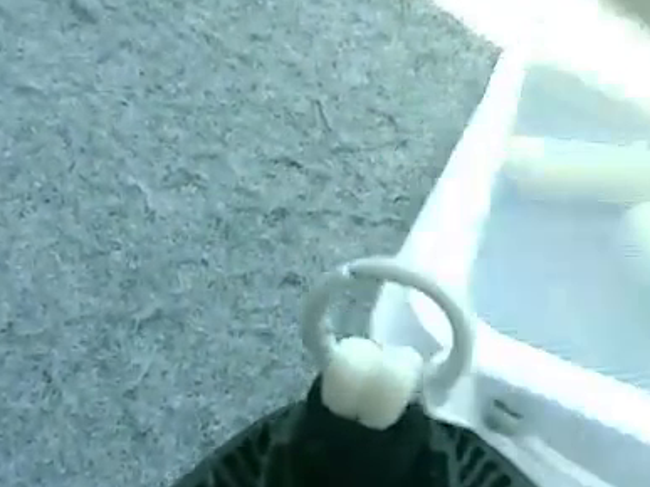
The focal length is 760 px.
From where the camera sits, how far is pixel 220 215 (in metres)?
0.282

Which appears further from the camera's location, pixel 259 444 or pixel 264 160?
pixel 264 160

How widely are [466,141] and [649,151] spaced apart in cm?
7.6

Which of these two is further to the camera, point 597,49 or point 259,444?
point 597,49

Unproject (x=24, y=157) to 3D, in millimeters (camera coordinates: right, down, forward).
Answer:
(-109, -31, 293)

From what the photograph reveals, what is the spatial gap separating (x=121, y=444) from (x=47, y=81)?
0.149m

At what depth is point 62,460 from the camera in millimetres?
239

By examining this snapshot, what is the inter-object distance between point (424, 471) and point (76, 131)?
23.1 centimetres

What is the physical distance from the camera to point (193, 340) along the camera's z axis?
0.847 feet

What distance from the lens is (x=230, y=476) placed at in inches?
4.00

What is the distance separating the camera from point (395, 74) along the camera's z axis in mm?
317

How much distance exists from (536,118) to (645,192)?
0.054 metres

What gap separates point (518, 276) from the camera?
0.790 ft

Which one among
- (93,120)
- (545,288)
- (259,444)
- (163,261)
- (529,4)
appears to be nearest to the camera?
(259,444)

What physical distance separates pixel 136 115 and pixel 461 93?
12.9cm

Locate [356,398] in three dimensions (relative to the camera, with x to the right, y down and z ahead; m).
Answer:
(0.004, 0.021, 0.102)

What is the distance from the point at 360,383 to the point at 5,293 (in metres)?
0.198

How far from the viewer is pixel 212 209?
28.3cm

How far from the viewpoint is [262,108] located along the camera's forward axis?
0.307 meters

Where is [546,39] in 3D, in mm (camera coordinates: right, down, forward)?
(97, -89, 329)

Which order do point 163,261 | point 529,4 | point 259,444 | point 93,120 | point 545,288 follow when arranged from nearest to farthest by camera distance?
point 259,444 < point 545,288 < point 163,261 < point 93,120 < point 529,4

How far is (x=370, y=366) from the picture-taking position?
0.102 m

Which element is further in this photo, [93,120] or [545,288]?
[93,120]
